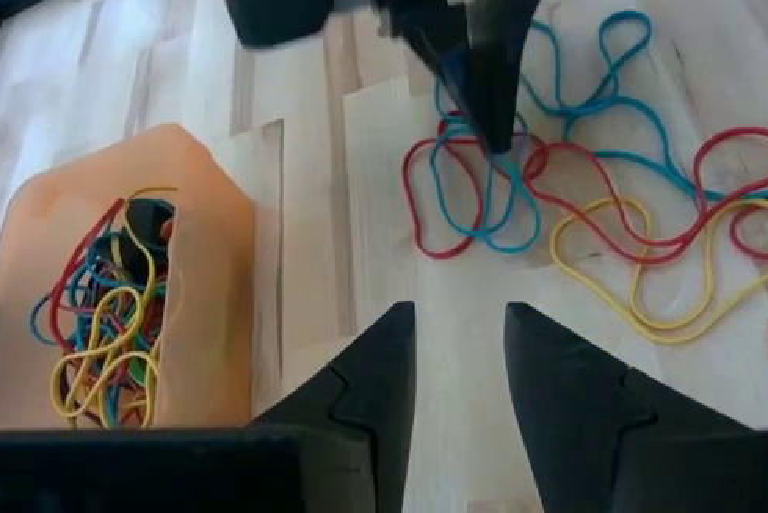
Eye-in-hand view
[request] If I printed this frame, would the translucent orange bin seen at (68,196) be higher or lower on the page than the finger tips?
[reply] higher
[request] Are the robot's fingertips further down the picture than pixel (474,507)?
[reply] no
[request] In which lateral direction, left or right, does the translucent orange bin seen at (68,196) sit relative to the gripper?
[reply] left
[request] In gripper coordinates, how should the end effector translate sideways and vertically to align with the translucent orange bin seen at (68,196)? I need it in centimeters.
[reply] 22.0 cm left; 2.6 cm down
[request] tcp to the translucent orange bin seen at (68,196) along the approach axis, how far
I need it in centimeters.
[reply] around 19.5 cm
